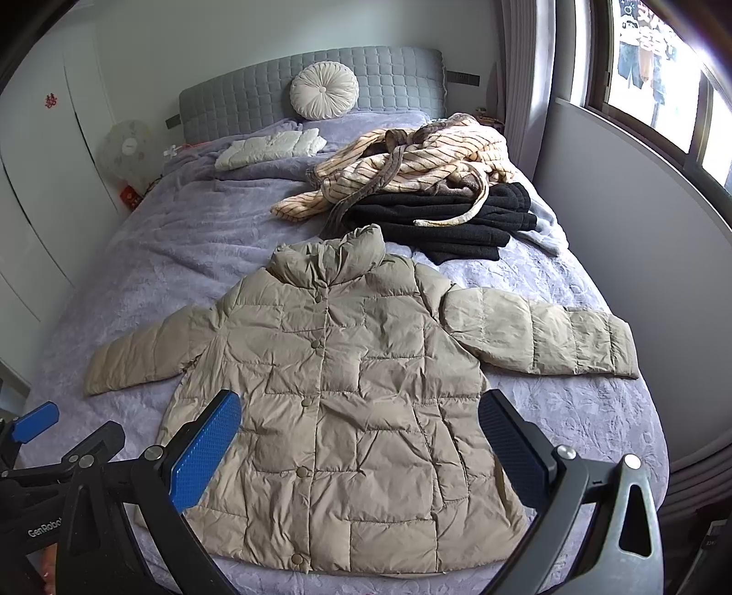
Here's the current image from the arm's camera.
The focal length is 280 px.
Q1. Which object lies further away from the lens, point [502, 335] or point [368, 217]? Reply in plain English.
A1. When point [502, 335] and point [368, 217] are compared by camera distance, the farther is point [368, 217].

Q2. quick q: point [339, 475] farther from cam than point [508, 266]?
A2. no

Q3. For point [508, 186] and point [247, 359], how much farther from the camera is the first (mm)? Reply in plain English.
A3. The depth gap between point [247, 359] and the farther point [508, 186] is 157 millimeters.

